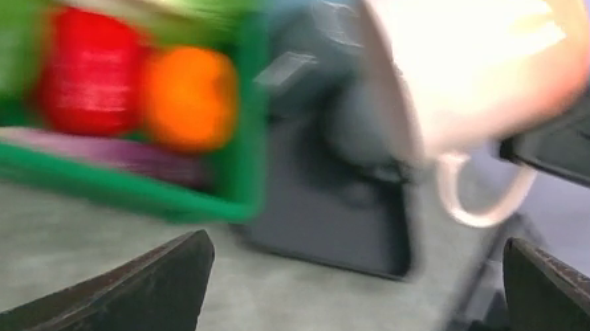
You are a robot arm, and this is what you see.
> Which way should the mug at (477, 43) slide to reach the nearer side edge of the photo, left or right?
right
> If the mug and the red pepper at (89, 89) were both pushed rightward across the camera's view, which of the mug or the red pepper at (89, 89) would be in the lead?
the mug
> From this camera angle, which side of the green pepper at (0, 8) should you avoid searching to find the red pepper at (89, 89): left or right?
left
> After exchanging the positions of the mug and the red pepper at (89, 89), would the camera see the red pepper at (89, 89) as the more distant of the two?
no
> If y counts upward from the bottom of the image, does min(y of the green pepper at (0, 8), y of the red pepper at (89, 89)) equal the y of the green pepper at (0, 8)?
no
